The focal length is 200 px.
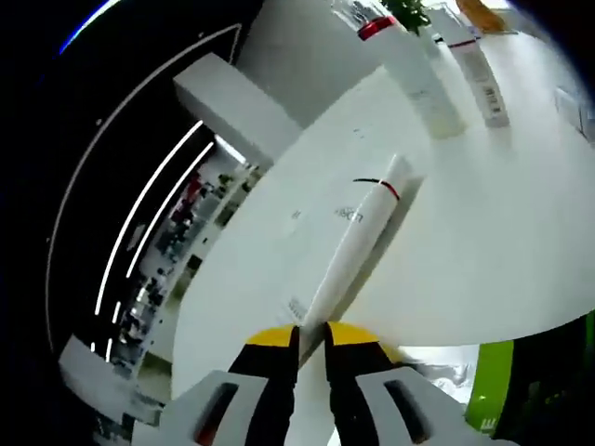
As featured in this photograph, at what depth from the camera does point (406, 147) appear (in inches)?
7.09

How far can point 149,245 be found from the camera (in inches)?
138.93

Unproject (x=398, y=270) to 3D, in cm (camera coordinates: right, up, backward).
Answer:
(5.6, -2.3, -11.1)

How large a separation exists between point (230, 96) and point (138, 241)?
3.993m

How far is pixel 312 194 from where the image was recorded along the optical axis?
28.2cm

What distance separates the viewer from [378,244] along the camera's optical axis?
5.32 inches

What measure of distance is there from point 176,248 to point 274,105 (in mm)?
3738

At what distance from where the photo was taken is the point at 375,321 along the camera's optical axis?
0.102 m

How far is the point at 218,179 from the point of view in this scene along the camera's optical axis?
4321 mm

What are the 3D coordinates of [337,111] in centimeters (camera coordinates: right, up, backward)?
(11.0, 45.5, -62.5)

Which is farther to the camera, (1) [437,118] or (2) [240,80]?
(2) [240,80]

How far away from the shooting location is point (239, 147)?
8.143ft

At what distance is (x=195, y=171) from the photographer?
4038 millimetres

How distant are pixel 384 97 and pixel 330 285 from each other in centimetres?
46.3

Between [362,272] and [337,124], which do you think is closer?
[362,272]

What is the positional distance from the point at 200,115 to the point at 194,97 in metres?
0.428

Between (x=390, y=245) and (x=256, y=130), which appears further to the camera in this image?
(x=256, y=130)

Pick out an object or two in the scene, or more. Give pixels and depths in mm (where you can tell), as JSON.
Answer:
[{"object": "white tube", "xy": [358, 234], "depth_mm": 125}, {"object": "table", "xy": [483, 251]}]
